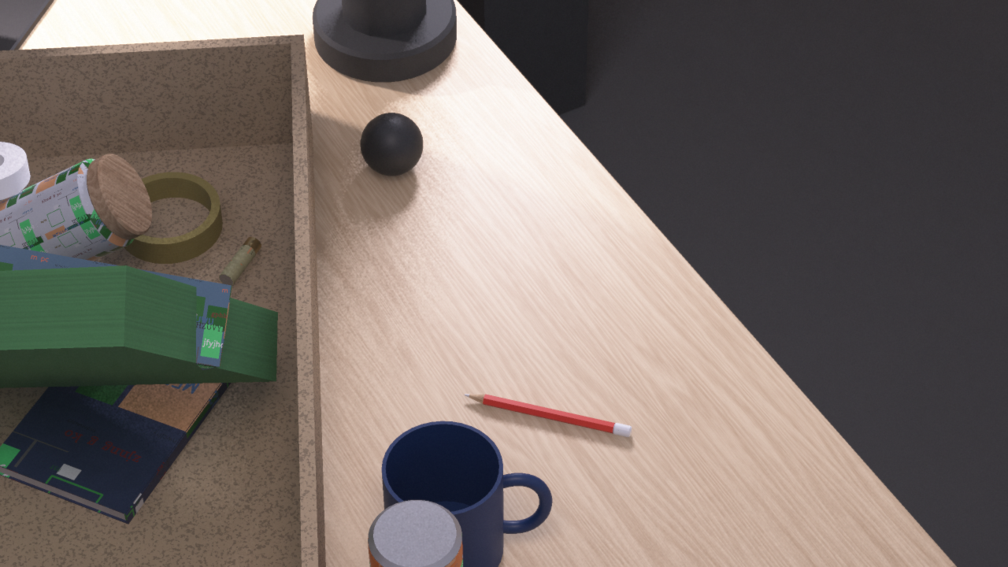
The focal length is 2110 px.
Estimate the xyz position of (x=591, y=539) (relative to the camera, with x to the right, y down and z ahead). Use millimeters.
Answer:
(67, 197, 1619)

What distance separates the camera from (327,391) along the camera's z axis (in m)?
1.725

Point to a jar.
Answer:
(79, 211)

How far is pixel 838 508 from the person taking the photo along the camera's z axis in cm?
164.0

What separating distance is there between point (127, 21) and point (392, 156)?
360mm

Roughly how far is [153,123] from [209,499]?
16.31 inches

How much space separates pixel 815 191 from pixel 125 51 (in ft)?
4.731

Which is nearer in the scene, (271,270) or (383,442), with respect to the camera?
(383,442)

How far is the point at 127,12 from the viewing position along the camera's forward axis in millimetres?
2070

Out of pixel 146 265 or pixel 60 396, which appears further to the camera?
pixel 146 265

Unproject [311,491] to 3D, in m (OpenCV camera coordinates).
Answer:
(-0.137, 0.148, 1.500)

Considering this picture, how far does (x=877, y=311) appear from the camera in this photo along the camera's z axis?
2.885 metres

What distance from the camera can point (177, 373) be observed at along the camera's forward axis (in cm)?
159.3

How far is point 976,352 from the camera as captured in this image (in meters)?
2.832

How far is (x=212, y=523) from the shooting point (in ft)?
5.339

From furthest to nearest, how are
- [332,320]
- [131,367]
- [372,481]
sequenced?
[332,320]
[372,481]
[131,367]

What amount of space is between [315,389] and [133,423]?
0.563 ft

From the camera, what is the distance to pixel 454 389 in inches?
67.97
